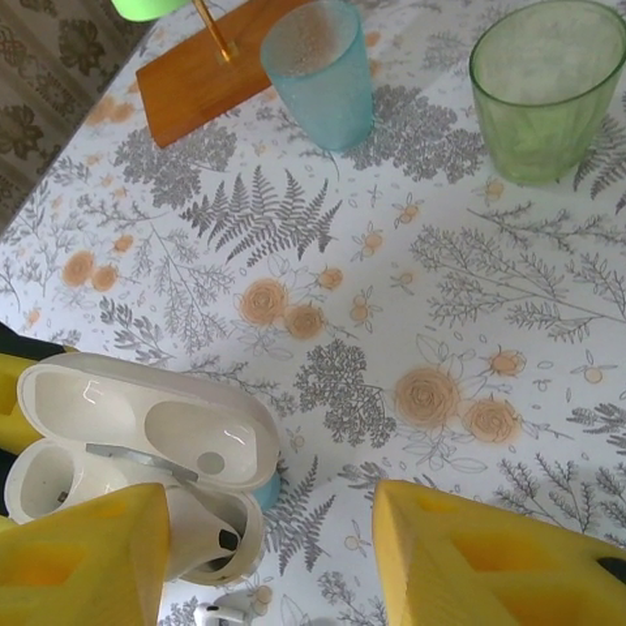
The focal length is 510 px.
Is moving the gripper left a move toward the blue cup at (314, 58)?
No
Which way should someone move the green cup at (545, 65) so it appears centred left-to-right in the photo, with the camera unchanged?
left
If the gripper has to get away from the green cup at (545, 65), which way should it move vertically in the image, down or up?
down
